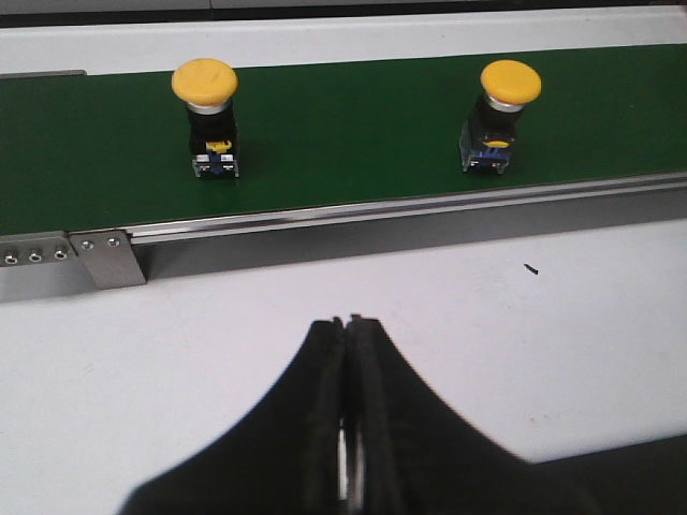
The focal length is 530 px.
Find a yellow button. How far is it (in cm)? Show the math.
Pixel: (204, 81)
Edge pixels: (172, 82), (237, 82)
Size in the image = 237 − 172 = 65 px
Physical size ≈ 3.8 cm
Depth = focal length × physical size / size in the image = 530 × 3.8 / 65 = 31.0 cm
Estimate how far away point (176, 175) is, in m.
0.36
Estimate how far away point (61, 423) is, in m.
0.33
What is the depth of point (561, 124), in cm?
42.4
